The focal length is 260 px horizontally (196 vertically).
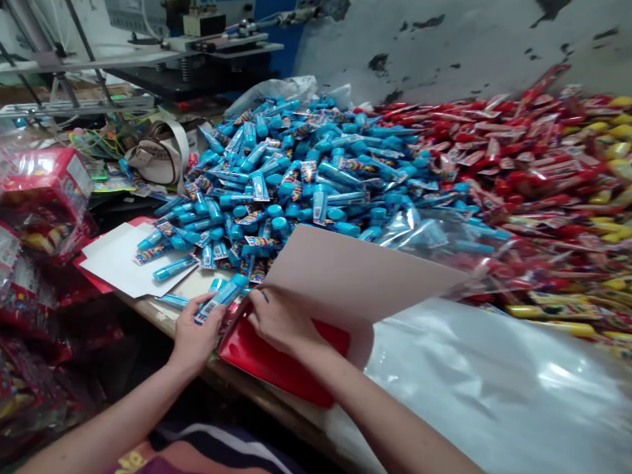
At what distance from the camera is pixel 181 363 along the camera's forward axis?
28.7 centimetres

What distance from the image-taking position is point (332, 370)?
34.7 cm

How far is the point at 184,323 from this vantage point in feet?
1.059

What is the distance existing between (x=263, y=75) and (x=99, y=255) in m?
0.938

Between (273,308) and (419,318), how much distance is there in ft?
0.940

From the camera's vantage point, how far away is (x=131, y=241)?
480 mm

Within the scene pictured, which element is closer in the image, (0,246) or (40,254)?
(0,246)

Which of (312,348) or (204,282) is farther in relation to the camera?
(204,282)

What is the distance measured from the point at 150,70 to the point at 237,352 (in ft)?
3.445

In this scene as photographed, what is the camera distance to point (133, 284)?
418mm

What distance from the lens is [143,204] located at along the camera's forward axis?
544mm

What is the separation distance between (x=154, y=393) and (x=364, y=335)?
312 mm

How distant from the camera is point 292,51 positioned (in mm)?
916

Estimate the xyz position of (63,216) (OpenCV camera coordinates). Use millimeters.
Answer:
(-418, -47, 326)

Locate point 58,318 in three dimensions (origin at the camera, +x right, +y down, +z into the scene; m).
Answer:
(-0.540, 0.248, 0.413)

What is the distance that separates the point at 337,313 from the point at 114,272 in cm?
41.3

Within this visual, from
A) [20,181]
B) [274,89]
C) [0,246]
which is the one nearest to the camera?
[0,246]

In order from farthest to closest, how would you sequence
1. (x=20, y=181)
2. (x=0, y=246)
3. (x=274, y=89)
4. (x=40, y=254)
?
(x=274, y=89), (x=40, y=254), (x=20, y=181), (x=0, y=246)

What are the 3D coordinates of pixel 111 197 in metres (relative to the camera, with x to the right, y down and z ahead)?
(-0.458, -0.125, 0.487)

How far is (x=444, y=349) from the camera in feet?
1.765

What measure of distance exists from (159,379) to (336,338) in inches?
12.04

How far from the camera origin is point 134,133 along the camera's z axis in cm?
52.6
